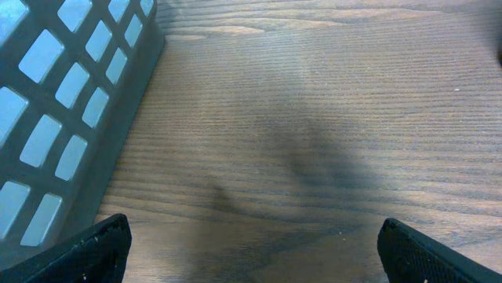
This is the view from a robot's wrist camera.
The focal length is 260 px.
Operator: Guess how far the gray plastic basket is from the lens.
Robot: 14.6 cm
